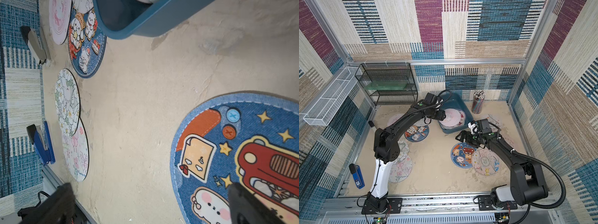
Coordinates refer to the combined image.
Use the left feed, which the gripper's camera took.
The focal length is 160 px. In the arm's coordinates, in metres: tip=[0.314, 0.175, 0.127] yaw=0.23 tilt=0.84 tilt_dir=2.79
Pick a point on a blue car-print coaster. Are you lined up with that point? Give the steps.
Blue car-print coaster: pixel (275, 158)
Spot straight below the gripper: (223, 148)
Gap right in the picture ≈ 0.045 m
Gap up in the picture ≈ 0.002 m
Picture right, in the arm's axes = (cos(yaw), sin(yaw)) = (cos(0.23), sin(0.23)) = (0.974, 0.228)
Picture up, in the arm's axes = (-sin(yaw), cos(yaw)) = (-0.228, 0.974)
Move = gap right × picture right + gap up × picture up = 0.045 × (0.974, 0.228) + 0.002 × (-0.228, 0.974) = (0.043, 0.012) m
New position = tip + move = (0.314, 0.175) + (0.043, 0.012) = (0.357, 0.187) m
Length of the move = √(0.043² + 0.012²) = 0.045 m
Lined up (within 0.02 m)? 0.045 ≥ 0.02, so no
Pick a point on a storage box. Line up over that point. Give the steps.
Storage box: pixel (186, 4)
Spot straight below the gripper: (223, 148)
Gap right in the picture ≈ -0.017 m
Gap up in the picture ≈ 0.128 m
Picture right, in the arm's axes = (cos(yaw), sin(yaw)) = (cos(0.23), sin(0.23)) = (0.974, 0.228)
Picture up, in the arm's axes = (-sin(yaw), cos(yaw)) = (-0.228, 0.974)
Move = gap right × picture right + gap up × picture up = -0.017 × (0.974, 0.228) + 0.128 × (-0.228, 0.974) = (-0.046, 0.121) m
New position = tip + move = (0.314, 0.175) + (-0.046, 0.121) = (0.268, 0.296) m
Length of the move = √((-0.046)² + 0.121²) = 0.129 m
Lined up to begin with (within 0.02 m)? 0.129 ≥ 0.02, so no
